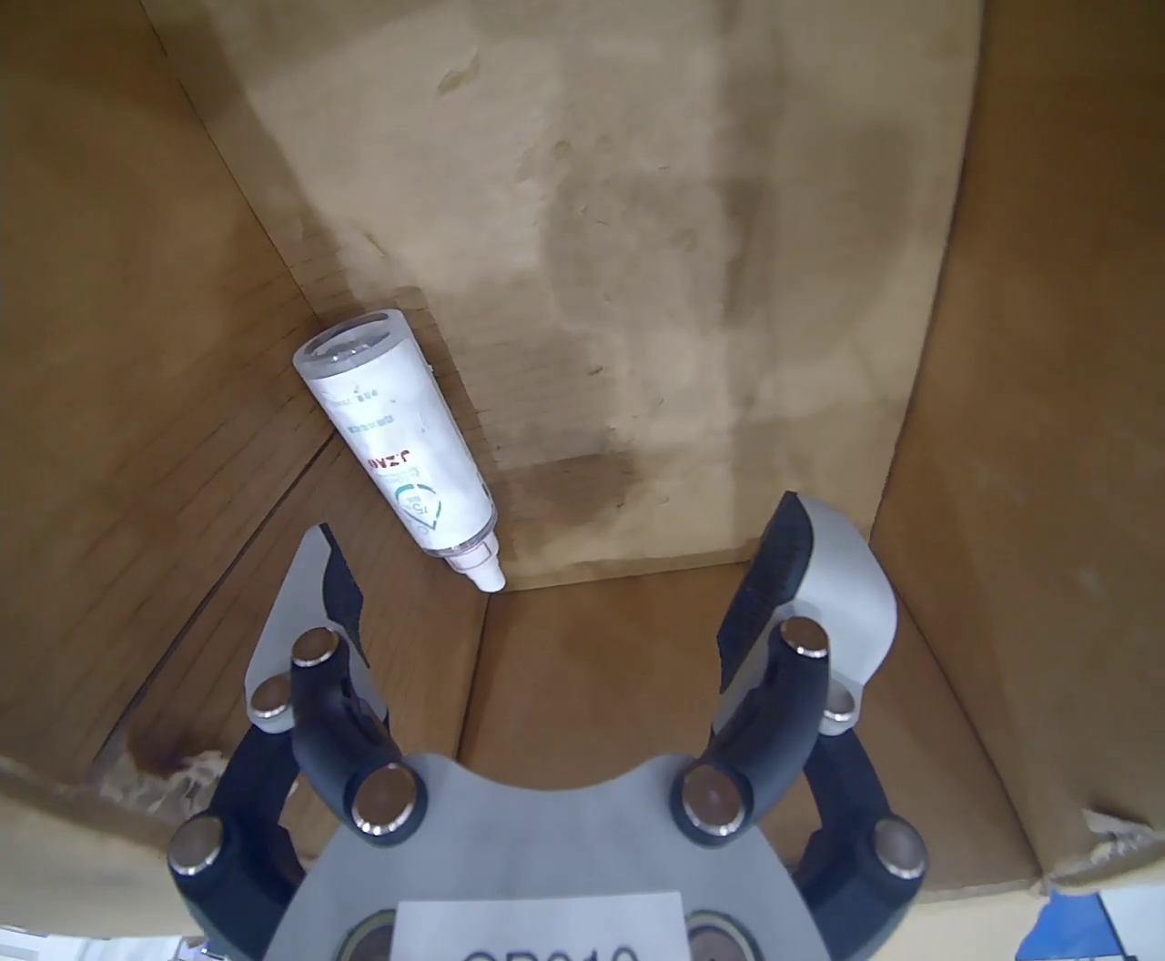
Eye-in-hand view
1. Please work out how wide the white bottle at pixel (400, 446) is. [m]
Approx. 0.038 meters.
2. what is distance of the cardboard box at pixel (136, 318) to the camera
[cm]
Approx. 10.4 centimeters.
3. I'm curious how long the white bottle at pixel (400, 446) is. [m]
Approx. 0.137 meters.
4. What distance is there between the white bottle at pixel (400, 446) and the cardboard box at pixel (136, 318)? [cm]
Approx. 8.0 centimeters.
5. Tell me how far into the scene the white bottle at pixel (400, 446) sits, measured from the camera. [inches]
Approx. 6.4 inches.
